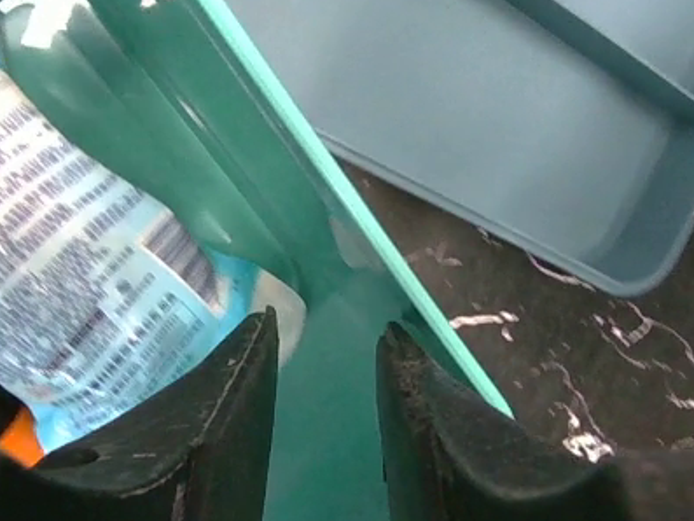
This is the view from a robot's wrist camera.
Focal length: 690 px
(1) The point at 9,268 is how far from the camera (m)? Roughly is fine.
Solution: 0.16
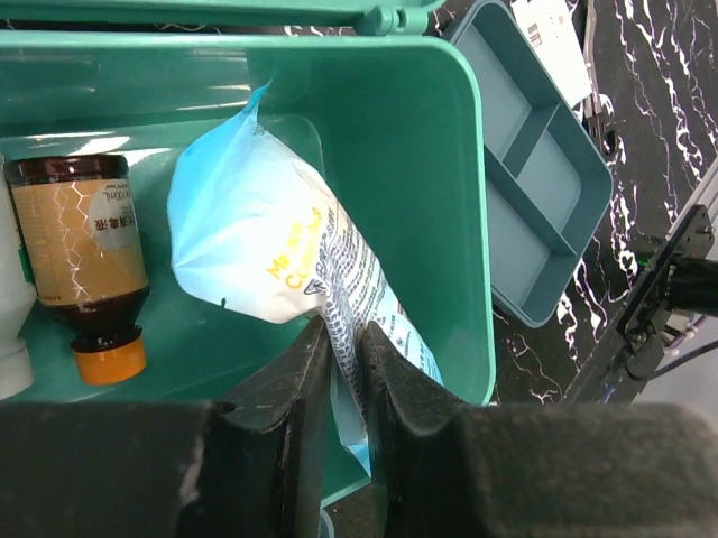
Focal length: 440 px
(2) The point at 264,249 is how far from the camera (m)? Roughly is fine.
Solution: 0.12
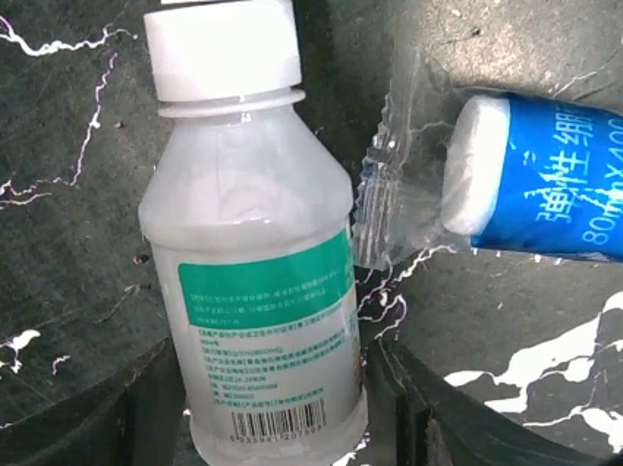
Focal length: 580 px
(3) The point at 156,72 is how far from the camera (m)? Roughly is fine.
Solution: 0.11
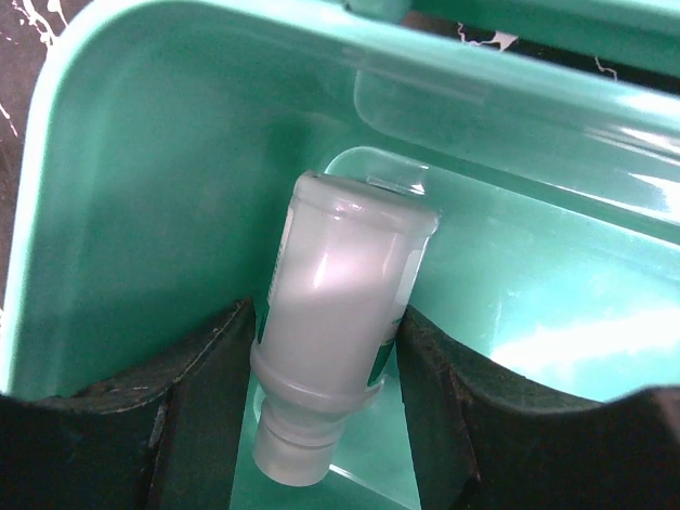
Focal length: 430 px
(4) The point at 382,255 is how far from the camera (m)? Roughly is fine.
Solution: 0.11
